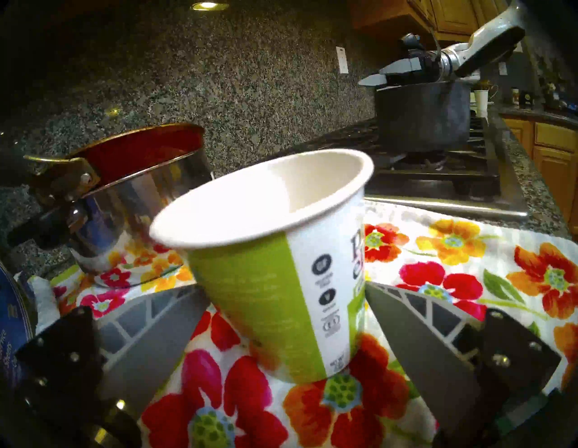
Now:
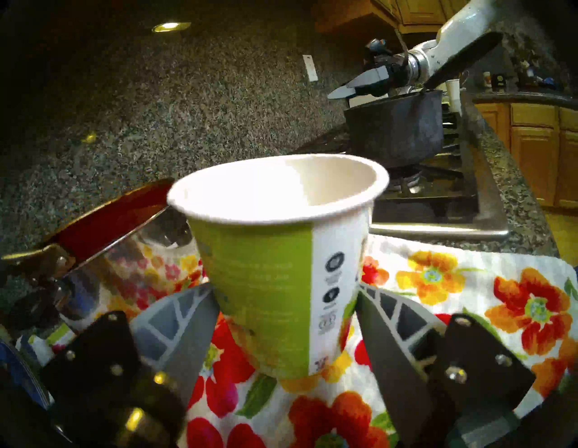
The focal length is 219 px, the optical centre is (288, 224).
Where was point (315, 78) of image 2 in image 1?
[346, 71]
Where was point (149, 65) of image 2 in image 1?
[187, 35]
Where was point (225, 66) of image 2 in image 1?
[259, 46]
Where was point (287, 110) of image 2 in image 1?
[315, 98]
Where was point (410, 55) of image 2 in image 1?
[443, 53]
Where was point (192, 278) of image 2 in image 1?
hidden
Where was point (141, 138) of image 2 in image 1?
[172, 102]
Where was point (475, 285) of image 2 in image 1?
[496, 252]
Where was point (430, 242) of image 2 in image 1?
[452, 215]
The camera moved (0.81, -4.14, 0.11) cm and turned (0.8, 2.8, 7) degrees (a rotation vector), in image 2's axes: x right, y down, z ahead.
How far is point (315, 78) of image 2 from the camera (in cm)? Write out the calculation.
Same point in image 1: (346, 71)
Lens distortion: too large to triangulate
Depth ≈ 90.6 cm
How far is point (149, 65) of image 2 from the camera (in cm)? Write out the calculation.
Same point in image 1: (187, 35)
Lens distortion: too large to triangulate
Depth ≈ 40.5 cm
